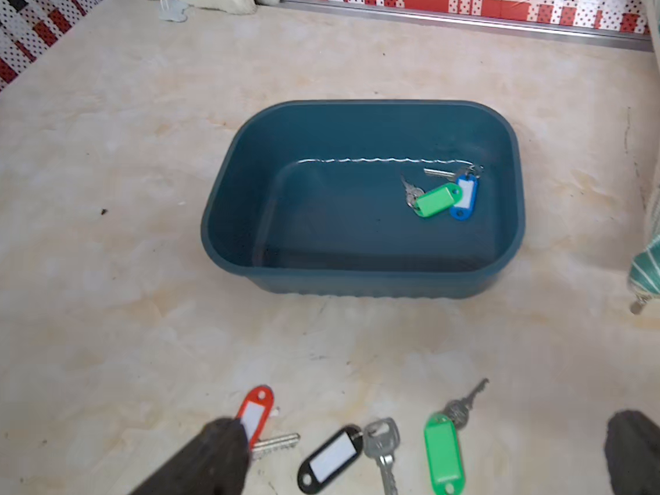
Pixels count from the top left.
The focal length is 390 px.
### which of point [327, 219] and point [17, 69] does the camera see from farther away
Reply in plain English.
Point [17, 69].

### When you look at this picture and think about how far things are from the camera, which would you say is nearer, point [588, 157] or point [490, 422]? Reply in plain English.
Point [490, 422] is in front.

### How far is point [2, 79] from where the picture was taken in inches? Reply in plain English.
It's 26.0 in away.

### How much is the distance from point [490, 422] to point [375, 39] in inches? Reply in plain English.
About 17.5 in.

### Could you figure out which of point [273, 335] and point [375, 39] is farther away? Reply in plain English.
Farther: point [375, 39]

### Give an estimate of the distance between point [2, 79] and point [588, 157]. Give it in inches. Reply in plain English.
I'd say 30.8 in.

### Point [273, 335] and point [327, 219]: distance in inches? Reply in plain English.
Just about 4.3 in.

